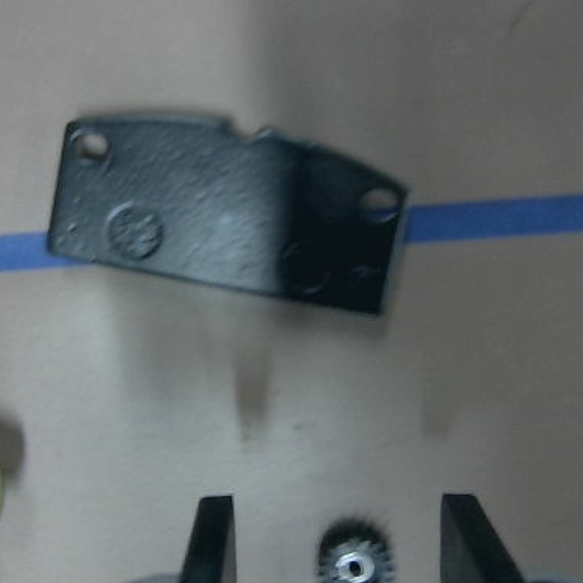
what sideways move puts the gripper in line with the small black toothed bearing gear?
8 millimetres right
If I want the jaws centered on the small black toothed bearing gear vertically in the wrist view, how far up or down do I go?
26 millimetres down
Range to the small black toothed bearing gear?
206 millimetres
